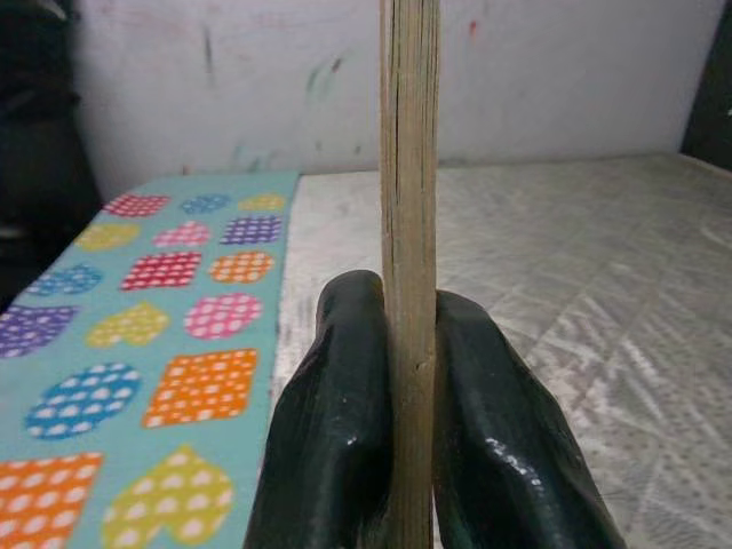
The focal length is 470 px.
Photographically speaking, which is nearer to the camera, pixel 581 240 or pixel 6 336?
pixel 6 336

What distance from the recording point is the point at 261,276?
2.866 feet

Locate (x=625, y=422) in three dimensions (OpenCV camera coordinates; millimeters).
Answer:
(302, 176, 549)

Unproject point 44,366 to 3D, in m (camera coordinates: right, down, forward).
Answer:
(-0.477, 0.134, 0.675)

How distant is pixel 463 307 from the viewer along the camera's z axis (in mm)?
81

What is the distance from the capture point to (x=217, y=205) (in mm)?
1168

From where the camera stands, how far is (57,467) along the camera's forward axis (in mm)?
525

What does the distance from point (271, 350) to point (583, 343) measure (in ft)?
1.502

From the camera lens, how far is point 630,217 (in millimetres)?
1054

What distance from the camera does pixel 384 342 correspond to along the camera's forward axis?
0.074 metres

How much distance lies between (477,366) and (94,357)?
2.504 ft

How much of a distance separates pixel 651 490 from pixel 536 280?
1.354 feet

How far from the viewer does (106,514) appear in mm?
472

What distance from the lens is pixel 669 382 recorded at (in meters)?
0.602

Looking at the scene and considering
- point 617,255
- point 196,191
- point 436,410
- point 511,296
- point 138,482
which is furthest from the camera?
point 196,191

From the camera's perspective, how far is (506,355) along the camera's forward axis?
0.070 m

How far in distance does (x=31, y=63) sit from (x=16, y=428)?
2.608 ft

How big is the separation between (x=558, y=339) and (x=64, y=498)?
0.648m

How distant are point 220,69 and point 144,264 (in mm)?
635

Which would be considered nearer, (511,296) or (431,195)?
(431,195)

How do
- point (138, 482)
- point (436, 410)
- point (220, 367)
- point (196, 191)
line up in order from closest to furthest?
1. point (436, 410)
2. point (138, 482)
3. point (220, 367)
4. point (196, 191)

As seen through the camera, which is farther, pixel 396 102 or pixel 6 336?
pixel 6 336

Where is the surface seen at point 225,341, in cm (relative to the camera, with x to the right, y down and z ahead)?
(-22.2, 10.3, 71.2)
